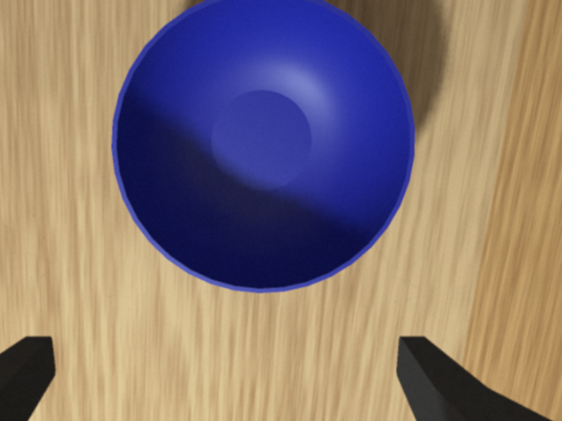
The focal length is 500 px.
For the TCP to reach the bowl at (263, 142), what translation is needed in the TCP frame?
[A] 0.014 m to the right / 0.024 m down / 0.248 m forward
[B] 0.014 m to the right / 0.024 m up / 0.248 m forward
[B] 0.014 m to the right / 0.024 m up / 0.248 m forward
Before approaching point (308, 358), how far must I move horizontally and vertically to be lined up?
[A] 0.051 m to the left / 0.151 m up
[B] 0.051 m to the left / 0.151 m down
[C] 0.051 m to the right / 0.151 m up
[D] 0.051 m to the right / 0.151 m down
[D] 0.051 m to the right / 0.151 m down
wrist view, how much up or down to line the jaws with point (158, 18)?
[A] 0.110 m down
[B] 0.110 m up
[B] 0.110 m up
Distance from the jaw tips to point (158, 18) along the approach axis?
[A] 0.254 m
[B] 0.511 m
[A] 0.254 m
what's the forward distance to point (308, 358) from the fingertips along the gripper's axis
[A] 0.247 m
[B] 0.459 m
[A] 0.247 m
I'm teleoperating. How do I nudge the gripper in its own frame to get to point (376, 36)?
[A] 0.093 m to the right / 0.097 m up / 0.254 m forward
[B] 0.093 m to the left / 0.097 m down / 0.254 m forward
[C] 0.093 m to the right / 0.097 m down / 0.254 m forward
[D] 0.093 m to the left / 0.097 m up / 0.254 m forward
[A] 0.093 m to the right / 0.097 m up / 0.254 m forward
Would you need to slide right to line up with point (158, 18)?
[A] No
[B] Yes
[A] No
